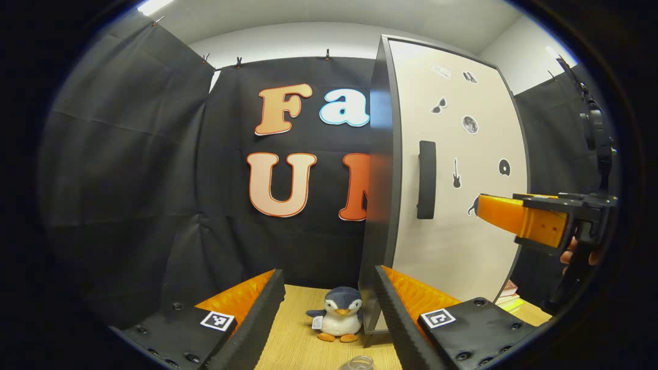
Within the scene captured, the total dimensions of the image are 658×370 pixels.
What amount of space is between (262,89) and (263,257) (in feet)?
3.204

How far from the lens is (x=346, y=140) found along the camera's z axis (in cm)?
84.4

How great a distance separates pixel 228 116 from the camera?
866 mm

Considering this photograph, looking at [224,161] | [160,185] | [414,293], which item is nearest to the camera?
[414,293]

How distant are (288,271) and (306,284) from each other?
0.377 ft

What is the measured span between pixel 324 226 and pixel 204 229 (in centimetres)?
61.9

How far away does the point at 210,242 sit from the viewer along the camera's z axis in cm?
82.3

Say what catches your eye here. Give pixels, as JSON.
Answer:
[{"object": "light wood-grain tabletop", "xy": [302, 356]}]

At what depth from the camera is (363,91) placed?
2.823 feet

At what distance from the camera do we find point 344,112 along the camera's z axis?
846 mm

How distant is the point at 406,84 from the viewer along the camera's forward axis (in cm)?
29.4

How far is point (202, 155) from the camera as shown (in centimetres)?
83.3

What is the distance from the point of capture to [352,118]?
0.844 meters

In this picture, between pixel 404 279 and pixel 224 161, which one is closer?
pixel 404 279

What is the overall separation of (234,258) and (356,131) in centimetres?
93.0

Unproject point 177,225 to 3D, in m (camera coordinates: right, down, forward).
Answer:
(-0.737, 0.224, 0.714)

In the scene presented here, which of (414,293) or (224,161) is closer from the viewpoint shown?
(414,293)

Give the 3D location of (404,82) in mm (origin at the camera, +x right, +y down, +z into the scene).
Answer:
(140, -215, 293)
